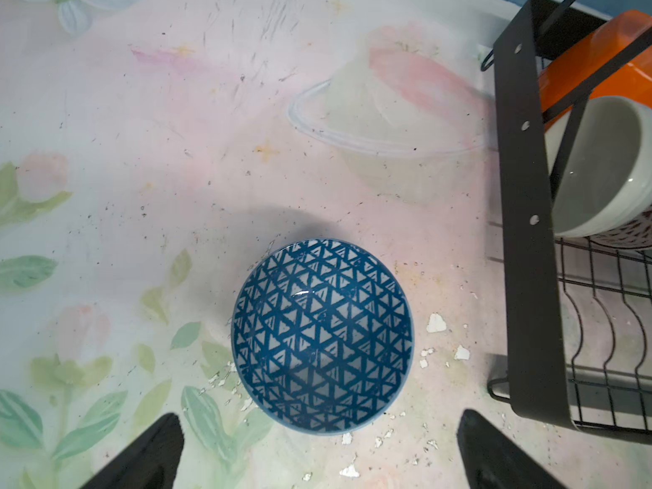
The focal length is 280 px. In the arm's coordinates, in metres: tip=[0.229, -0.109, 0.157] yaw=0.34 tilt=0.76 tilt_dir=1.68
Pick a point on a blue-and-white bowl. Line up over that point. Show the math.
Blue-and-white bowl: pixel (323, 330)
Where the gripper would land: (285, 373)
Error right in the picture ~ 0.032 m
Error up in the picture ~ 0.029 m
Picture right, in the arm's axes = (cos(yaw), sin(yaw)) = (cos(0.34), sin(0.34)) = (0.943, 0.333)
Picture up, in the arm's axes = (-sin(yaw), cos(yaw)) = (-0.333, 0.943)
Move = error right * picture right + error up * picture up = 0.032 * (0.943, 0.333) + 0.029 * (-0.333, 0.943) = (0.021, 0.038) m
Goal = tip + move = (0.229, -0.109) + (0.021, 0.038) = (0.250, -0.071) m
Length of the move = sqrt(0.021**2 + 0.038**2) = 0.043 m
Lined up already (within 0.02 m)? 0.043 >= 0.02, so no
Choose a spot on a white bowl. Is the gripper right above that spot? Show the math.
White bowl: pixel (620, 166)
Where the gripper would land: (285, 373)
Error right in the picture ~ 0.245 m
Error up in the picture ~ 0.140 m
Picture right, in the arm's axes = (cos(yaw), sin(yaw)) = (cos(0.34), sin(0.34)) = (0.943, 0.333)
Picture up, in the arm's axes = (-sin(yaw), cos(yaw)) = (-0.333, 0.943)
Move = error right * picture right + error up * picture up = 0.245 * (0.943, 0.333) + 0.140 * (-0.333, 0.943) = (0.184, 0.214) m
Goal = tip + move = (0.229, -0.109) + (0.184, 0.214) = (0.413, 0.105) m
Length of the move = sqrt(0.184**2 + 0.214**2) = 0.282 m
Lined up (within 0.02 m)? 0.282 >= 0.02, so no
